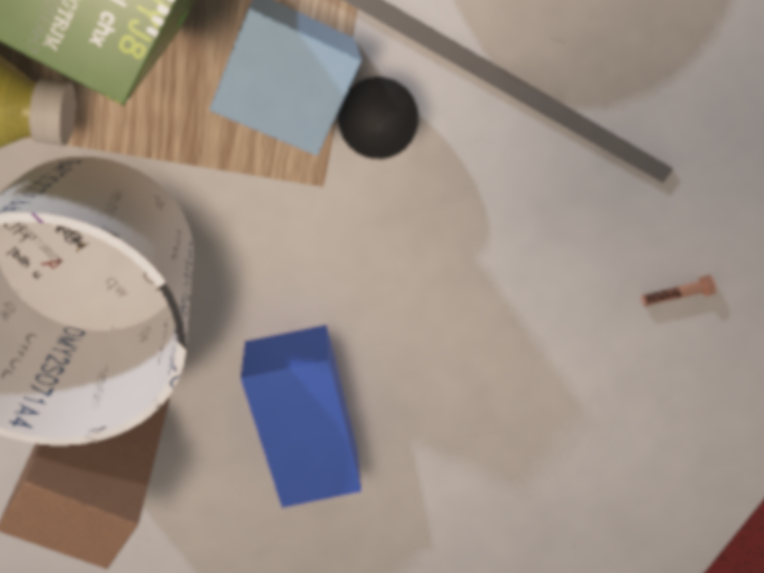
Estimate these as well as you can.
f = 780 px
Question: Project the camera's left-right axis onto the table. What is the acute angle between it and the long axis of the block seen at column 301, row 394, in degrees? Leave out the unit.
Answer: 80

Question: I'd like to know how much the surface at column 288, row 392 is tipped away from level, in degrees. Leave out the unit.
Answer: 0

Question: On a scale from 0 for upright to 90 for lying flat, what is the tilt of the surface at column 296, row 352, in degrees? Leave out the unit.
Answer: 0

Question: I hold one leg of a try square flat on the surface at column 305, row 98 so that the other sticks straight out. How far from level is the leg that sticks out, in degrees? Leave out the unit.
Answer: 90

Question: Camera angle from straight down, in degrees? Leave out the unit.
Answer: 29

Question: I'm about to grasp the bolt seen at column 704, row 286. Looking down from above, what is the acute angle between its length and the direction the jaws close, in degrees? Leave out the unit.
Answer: 11

